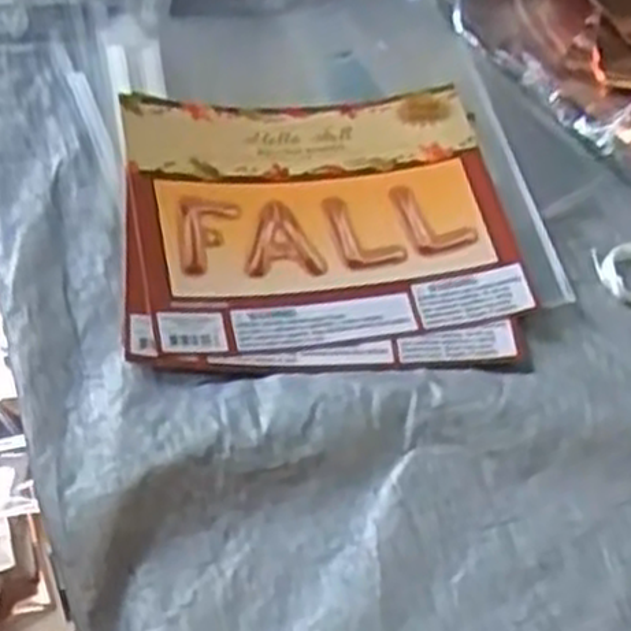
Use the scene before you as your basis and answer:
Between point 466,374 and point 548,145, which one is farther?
point 548,145

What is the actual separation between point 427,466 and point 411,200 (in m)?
0.162

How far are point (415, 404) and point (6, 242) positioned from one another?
8.54 inches

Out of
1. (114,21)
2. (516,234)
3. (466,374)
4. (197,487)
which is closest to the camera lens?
(197,487)

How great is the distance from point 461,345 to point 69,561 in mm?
216

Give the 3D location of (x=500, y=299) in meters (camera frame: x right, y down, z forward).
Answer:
(0.093, -0.007, 0.524)

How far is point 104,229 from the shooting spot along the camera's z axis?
523mm

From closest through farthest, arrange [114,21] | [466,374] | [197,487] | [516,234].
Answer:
[197,487] → [466,374] → [516,234] → [114,21]

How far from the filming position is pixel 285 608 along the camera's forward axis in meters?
0.425

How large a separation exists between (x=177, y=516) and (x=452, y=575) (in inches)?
4.90

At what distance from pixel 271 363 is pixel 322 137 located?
160 mm

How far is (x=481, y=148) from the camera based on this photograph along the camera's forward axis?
1.926ft

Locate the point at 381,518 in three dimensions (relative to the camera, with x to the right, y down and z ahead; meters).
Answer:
(0.030, 0.091, 0.448)

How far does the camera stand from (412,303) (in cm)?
52.2

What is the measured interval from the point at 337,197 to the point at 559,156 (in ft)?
0.432

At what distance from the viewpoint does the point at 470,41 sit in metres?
0.660

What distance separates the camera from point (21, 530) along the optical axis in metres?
1.007

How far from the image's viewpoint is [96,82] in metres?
0.582

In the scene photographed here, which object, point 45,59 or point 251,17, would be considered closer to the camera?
point 45,59

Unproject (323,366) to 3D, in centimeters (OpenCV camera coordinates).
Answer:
(0.4, 2.6, 49.8)

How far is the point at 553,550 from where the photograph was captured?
44.7cm

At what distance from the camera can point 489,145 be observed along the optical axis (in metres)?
0.593

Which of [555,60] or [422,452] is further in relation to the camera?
[555,60]
